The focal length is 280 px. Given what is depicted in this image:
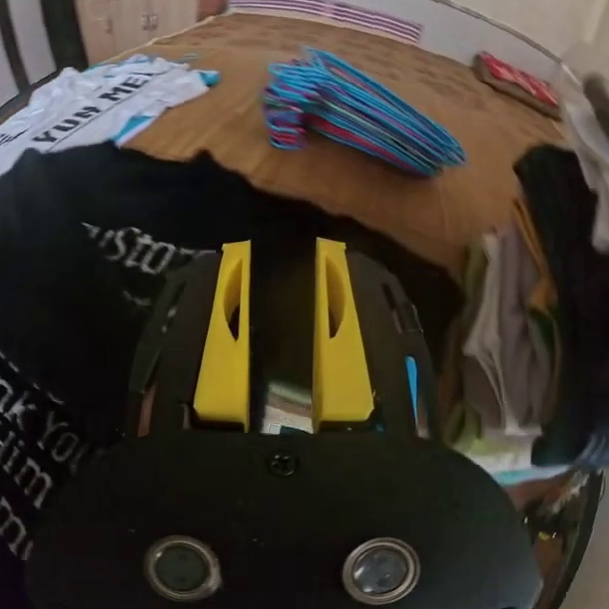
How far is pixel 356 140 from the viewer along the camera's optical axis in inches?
21.04

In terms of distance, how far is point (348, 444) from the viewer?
0.055 metres

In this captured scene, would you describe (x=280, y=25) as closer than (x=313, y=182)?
No

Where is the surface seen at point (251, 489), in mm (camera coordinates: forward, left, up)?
(48, 9, -36)

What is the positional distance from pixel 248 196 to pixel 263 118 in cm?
34.4

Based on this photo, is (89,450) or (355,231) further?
(355,231)

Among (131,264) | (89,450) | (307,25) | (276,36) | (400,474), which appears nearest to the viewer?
(400,474)

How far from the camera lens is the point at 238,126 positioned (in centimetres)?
53.7

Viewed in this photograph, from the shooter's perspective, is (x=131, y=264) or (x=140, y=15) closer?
(x=131, y=264)

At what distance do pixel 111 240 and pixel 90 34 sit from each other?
275.4 centimetres

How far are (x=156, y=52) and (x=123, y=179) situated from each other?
1058 millimetres

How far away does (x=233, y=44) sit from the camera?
88.5cm

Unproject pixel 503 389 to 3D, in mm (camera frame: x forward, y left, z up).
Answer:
(288, -238, -113)

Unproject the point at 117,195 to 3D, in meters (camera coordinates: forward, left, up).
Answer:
(0.367, 0.308, 0.167)

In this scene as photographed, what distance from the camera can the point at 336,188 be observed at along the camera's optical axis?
0.493 m

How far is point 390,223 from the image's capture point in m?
0.478

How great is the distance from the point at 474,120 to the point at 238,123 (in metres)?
0.923

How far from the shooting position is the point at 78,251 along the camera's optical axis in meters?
0.304

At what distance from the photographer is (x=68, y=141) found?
43.7 centimetres

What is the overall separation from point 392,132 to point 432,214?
0.181 meters

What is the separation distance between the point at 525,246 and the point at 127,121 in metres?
0.831

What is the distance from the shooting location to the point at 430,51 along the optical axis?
1.368m

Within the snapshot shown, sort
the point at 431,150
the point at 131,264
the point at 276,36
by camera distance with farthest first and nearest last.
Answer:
the point at 276,36, the point at 431,150, the point at 131,264
